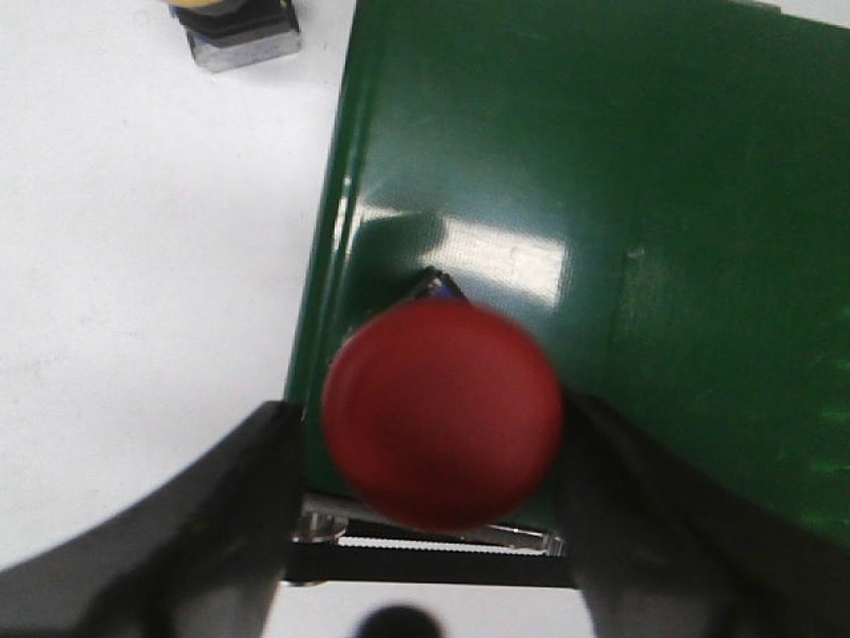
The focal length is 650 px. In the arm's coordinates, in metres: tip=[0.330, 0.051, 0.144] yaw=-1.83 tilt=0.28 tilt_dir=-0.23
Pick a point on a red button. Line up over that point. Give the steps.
Red button: at (444, 415)
Going straight down, the gripper lands at: (423, 478)
Offset right in the image ≈ 0.002 m
Offset up in the image ≈ 0.014 m
Image right, in the arm's axes = (cos(yaw), sin(yaw)) = (cos(-1.83), sin(-1.83)) = (-0.256, -0.967)
Image up, in the arm's axes = (-sin(yaw), cos(yaw)) = (0.967, -0.256)
Move = offset right × image right + offset up × image up = 0.002 × (-0.256, -0.967) + 0.014 × (0.967, -0.256) = (0.013, -0.006) m
New position = tip + move = (0.330, 0.051) + (0.013, -0.006) = (0.343, 0.045) m
Distance to move = √(0.013² + (-0.006)²) = 0.014 m
Lined up to begin with (within 0.02 m)? 0.014 < 0.02, so yes
